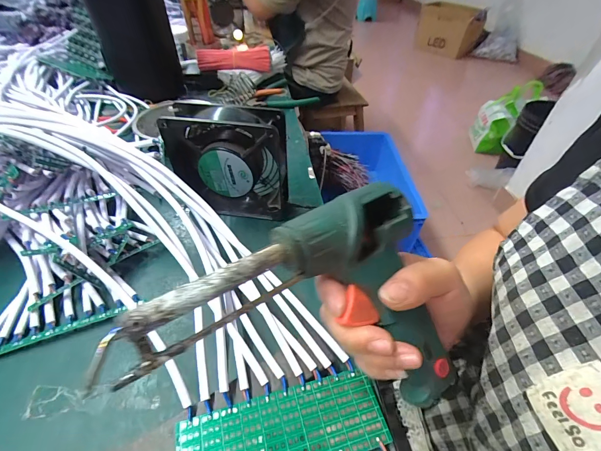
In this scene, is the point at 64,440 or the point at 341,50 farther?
the point at 341,50

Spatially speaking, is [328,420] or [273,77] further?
[273,77]

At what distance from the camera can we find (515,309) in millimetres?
196

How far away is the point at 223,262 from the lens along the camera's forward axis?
0.269 meters

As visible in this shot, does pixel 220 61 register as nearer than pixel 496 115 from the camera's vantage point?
Yes

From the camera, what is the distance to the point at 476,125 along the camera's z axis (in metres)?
2.147

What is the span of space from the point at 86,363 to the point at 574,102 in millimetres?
1640

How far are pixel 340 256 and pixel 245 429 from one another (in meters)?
0.130

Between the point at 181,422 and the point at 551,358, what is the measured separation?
0.224 m

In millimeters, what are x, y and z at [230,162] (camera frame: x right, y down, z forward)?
(-71, -64, 314)

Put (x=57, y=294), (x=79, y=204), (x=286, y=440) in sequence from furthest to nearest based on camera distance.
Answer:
(x=79, y=204)
(x=57, y=294)
(x=286, y=440)

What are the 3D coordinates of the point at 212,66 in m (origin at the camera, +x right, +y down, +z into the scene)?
(-0.182, -0.328, 0.638)

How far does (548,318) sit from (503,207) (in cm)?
179.6

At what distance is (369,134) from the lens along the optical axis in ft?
3.980

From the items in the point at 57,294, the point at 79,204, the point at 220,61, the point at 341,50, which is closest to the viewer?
the point at 57,294

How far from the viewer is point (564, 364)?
0.541ft

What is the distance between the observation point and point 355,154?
1209mm

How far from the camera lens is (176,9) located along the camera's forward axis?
1.265 meters

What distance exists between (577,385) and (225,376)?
0.661ft

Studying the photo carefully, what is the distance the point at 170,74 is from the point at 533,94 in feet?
8.010

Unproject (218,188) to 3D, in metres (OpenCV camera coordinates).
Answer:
(-0.090, -0.041, 0.341)

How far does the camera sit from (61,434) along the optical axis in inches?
8.25

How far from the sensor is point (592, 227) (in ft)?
0.602
